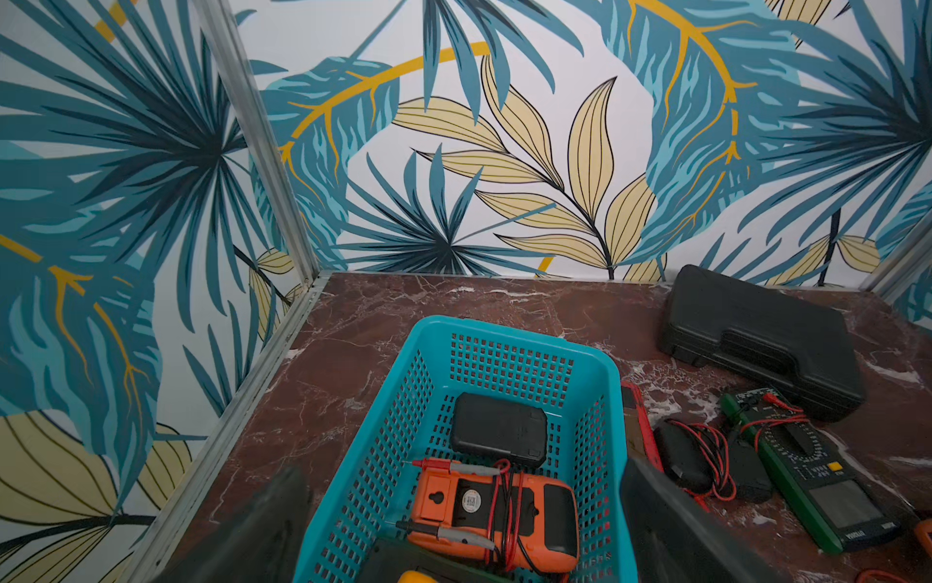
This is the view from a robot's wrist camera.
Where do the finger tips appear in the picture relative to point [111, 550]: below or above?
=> above
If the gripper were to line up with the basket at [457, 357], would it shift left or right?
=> left
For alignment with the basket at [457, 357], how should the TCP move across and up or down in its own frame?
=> left 1.0 centimeters, down 20.5 centimeters
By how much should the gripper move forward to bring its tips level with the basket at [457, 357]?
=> 31.5 centimeters
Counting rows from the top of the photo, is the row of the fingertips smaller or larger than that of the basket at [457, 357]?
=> larger
